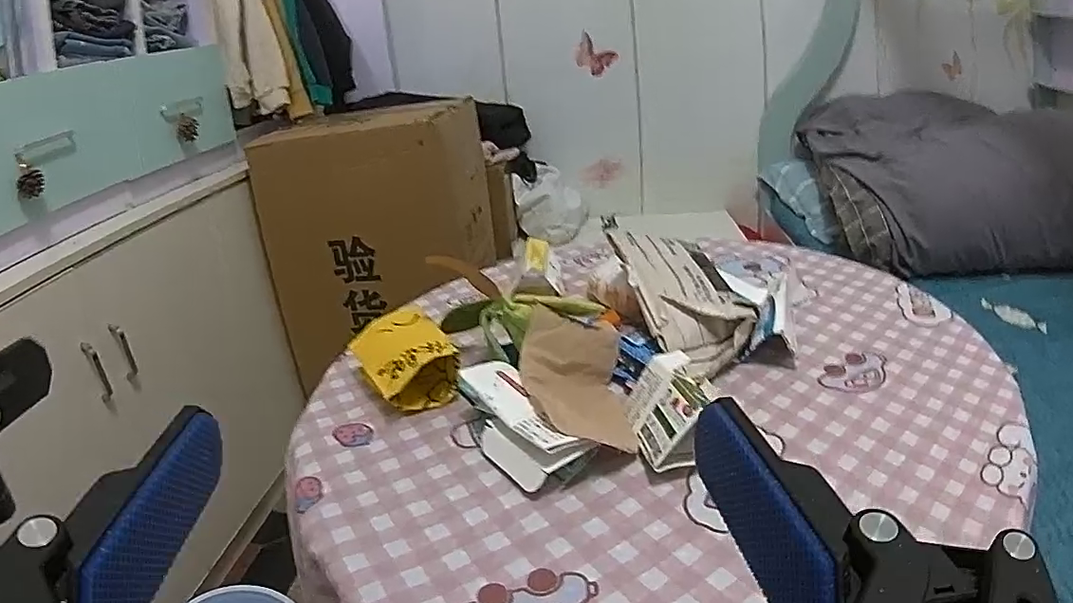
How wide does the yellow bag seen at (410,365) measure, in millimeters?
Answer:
about 63 millimeters
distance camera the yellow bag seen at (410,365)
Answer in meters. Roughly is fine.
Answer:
about 0.40 meters
